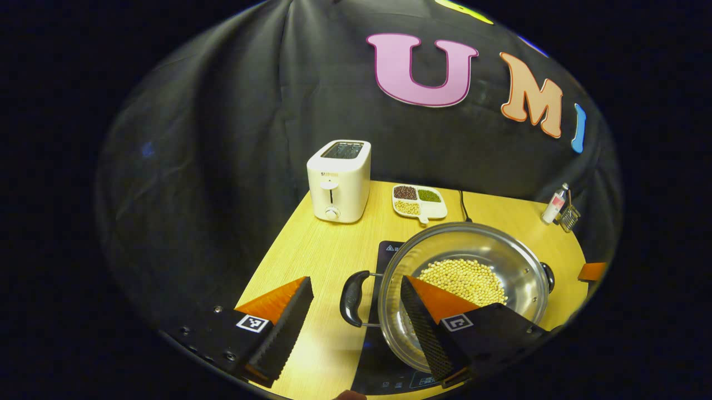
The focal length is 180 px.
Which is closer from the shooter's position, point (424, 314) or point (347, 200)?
point (424, 314)

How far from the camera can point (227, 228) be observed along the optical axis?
1.330 ft

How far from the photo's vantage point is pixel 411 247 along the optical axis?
195 millimetres

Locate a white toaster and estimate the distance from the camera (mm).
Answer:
(339, 180), 342 mm

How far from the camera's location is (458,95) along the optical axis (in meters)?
0.350

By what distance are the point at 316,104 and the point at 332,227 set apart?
0.407 m

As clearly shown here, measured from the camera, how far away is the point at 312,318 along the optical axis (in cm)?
21.9

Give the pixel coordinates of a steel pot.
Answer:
(517,278)

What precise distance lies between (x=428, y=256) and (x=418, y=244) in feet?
0.135

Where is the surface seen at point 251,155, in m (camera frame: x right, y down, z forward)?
(-0.302, -0.159, 0.428)

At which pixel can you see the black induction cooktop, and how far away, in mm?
(389, 248), 296 mm

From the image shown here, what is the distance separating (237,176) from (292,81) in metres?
0.365

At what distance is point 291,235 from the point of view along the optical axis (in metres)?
0.377

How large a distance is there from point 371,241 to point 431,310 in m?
0.292

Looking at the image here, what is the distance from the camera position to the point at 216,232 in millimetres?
372

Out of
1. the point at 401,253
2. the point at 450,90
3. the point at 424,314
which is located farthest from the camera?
the point at 450,90

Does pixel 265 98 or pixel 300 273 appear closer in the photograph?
pixel 300 273

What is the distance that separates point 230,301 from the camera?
411 millimetres

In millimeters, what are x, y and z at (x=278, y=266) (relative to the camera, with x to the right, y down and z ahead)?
(-152, 138, 303)

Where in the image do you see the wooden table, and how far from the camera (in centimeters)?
(311, 250), 34.4 centimeters

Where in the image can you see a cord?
(463, 205)

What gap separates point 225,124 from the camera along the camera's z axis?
1.033 ft
